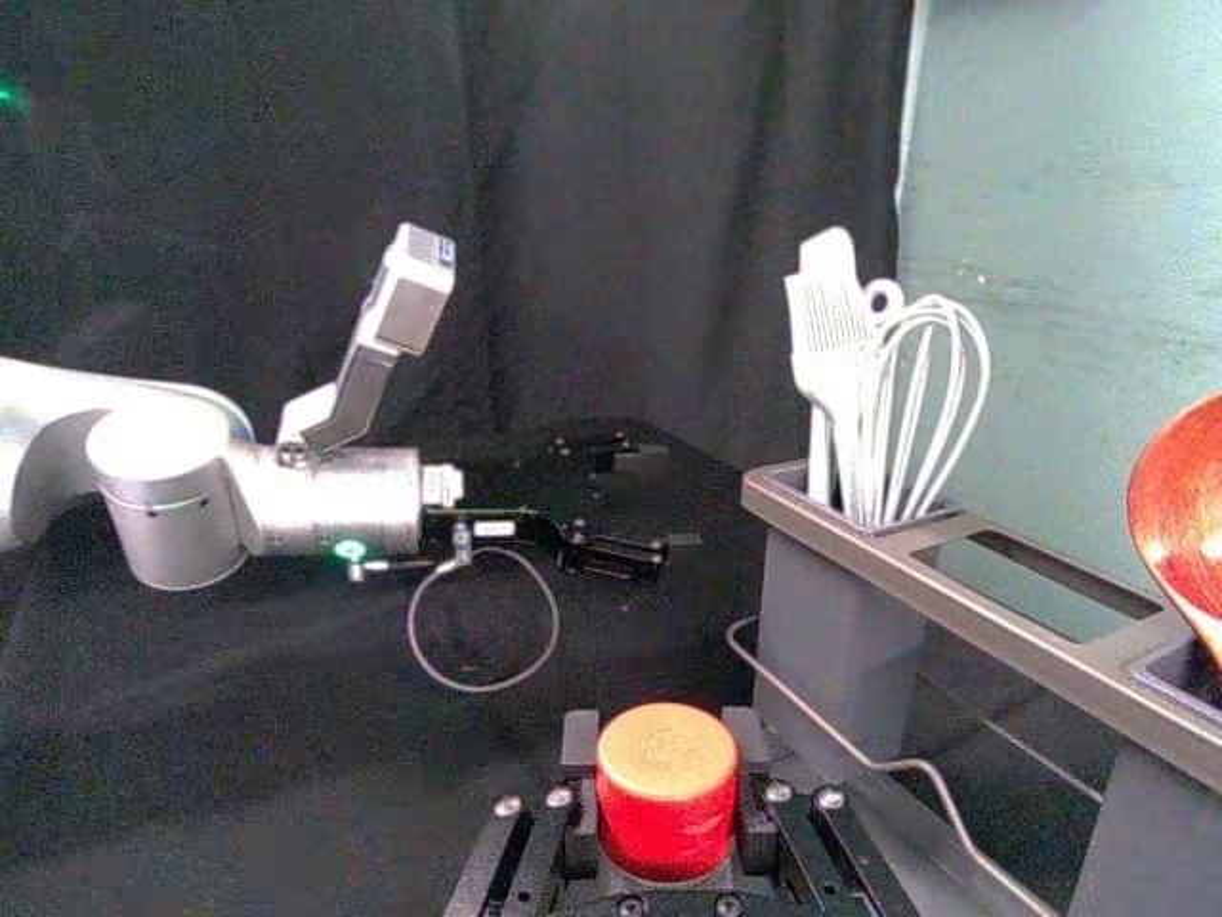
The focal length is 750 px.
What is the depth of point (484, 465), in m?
0.42
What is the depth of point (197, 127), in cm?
66.1
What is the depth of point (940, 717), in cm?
41.9
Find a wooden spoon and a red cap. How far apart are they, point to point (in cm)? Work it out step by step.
Wooden spoon: pixel (1177, 472), depth ≈ 20.5 cm
Red cap: pixel (669, 755), depth ≈ 13.6 cm
Offset in the image plane ≈ 15.4 cm
Depth offset = 20.5 - 13.6 = 6.9 cm
Total distance = sqrt(offset in the image plane^2 + depth offset^2) = sqrt(15.4^2 + 6.9^2) = 16.9 cm
